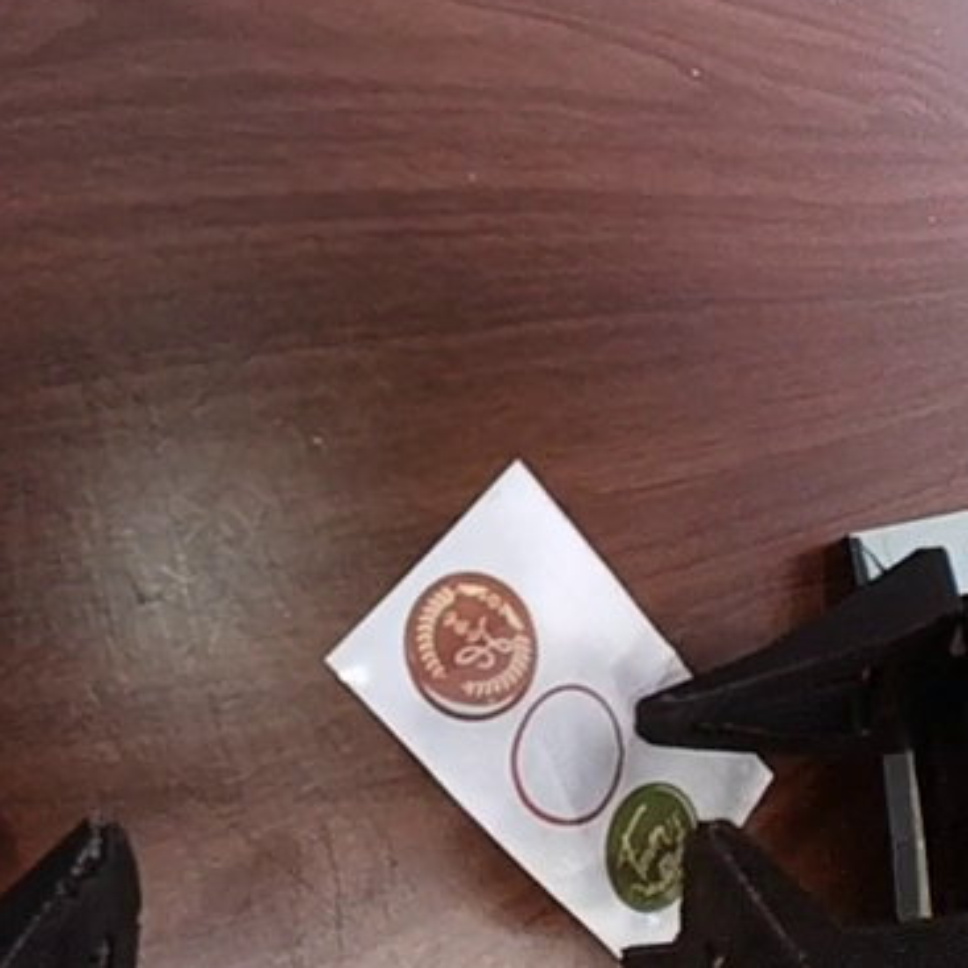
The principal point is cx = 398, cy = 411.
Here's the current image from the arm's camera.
<question>I need the 3D location of the green seal in the camera's coordinate frame (x right, y down, z forward). What is it in centimeters?</question>
<answer>(6.1, 10.2, 19.4)</answer>
